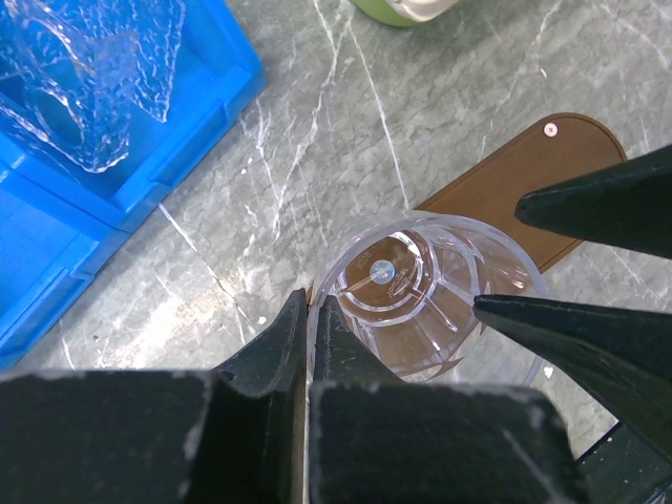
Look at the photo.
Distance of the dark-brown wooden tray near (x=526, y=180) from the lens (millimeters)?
around 330 millimeters
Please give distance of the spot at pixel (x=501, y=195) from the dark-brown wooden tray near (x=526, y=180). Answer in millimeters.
around 26 millimeters
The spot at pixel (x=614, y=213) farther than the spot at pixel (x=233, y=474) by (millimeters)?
around 81 millimeters
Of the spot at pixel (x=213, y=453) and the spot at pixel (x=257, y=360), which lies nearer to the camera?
the spot at pixel (x=213, y=453)
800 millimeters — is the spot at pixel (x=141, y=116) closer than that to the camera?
yes
